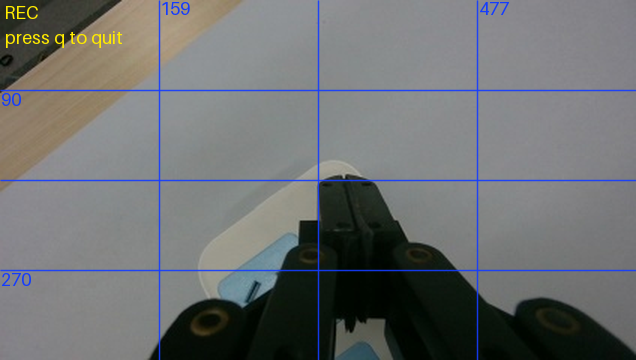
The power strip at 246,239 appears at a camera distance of 5 inches.
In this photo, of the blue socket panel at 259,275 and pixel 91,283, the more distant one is pixel 91,283.
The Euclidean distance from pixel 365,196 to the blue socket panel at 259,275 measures 2 inches.
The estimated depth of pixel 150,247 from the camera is 6 inches.
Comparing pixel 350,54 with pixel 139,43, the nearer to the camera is pixel 350,54.
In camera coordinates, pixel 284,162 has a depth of 6 inches.
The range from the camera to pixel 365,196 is 4 inches.
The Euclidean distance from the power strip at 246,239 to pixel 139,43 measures 8 inches.
